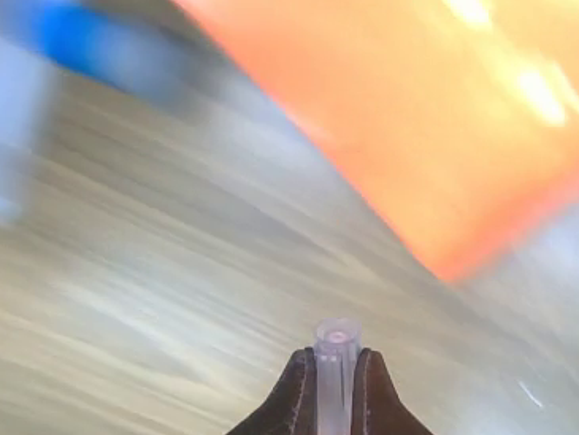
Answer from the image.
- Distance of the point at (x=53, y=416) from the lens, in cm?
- roughly 30.9 centimeters
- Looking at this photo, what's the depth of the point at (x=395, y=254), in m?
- roughly 0.267 meters
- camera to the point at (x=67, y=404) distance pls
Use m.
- roughly 0.307 meters
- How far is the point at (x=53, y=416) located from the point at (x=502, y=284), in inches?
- roughly 8.8 inches
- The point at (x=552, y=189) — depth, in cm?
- roughly 24.0 centimeters
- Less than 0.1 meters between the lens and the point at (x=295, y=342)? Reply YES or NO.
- NO
